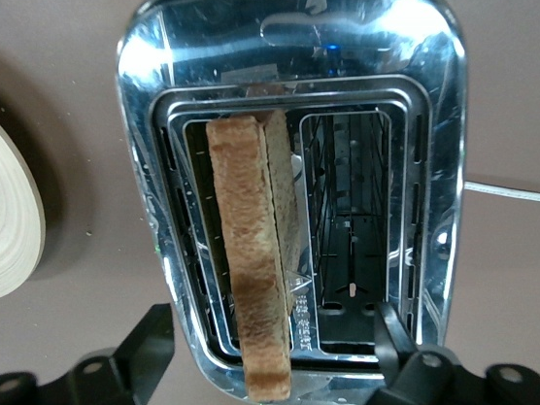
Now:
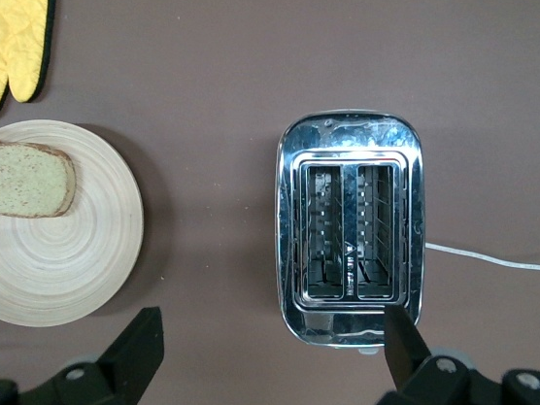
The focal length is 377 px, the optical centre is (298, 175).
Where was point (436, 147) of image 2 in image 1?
[498, 14]
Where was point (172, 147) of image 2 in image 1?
[44, 48]
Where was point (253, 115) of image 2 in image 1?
out of view
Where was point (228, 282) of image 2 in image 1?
hidden
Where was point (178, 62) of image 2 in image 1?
out of view
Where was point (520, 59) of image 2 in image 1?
out of view
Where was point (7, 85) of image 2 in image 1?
out of view
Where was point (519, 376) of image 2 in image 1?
on the gripper
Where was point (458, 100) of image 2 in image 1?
out of view
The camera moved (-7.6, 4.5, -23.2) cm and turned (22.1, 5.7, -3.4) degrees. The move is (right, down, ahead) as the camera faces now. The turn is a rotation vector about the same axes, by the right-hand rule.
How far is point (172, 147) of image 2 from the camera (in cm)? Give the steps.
In image 1: (44, 48)
Lens distortion: small
With the camera's turn undone = (44, 48) rotated by (-22.1, -5.7, 3.4) degrees = (7, 179)
Parallax in x = 7 - 172 = -165 px
Pixels from centre = 7 - 298 = -291 px
Depth = (focal length * move right - pixels from centre * move ahead) / parallax = (377 * (-7.6) - (-291) * (-23.2)) / (-165) = (-2865.2 - 6751.2) / (-165) = -9616.4 / (-165) = 58.3 cm
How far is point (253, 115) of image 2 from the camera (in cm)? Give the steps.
In image 1: out of view, so can't triangulate
Depth ~ 57.0 cm
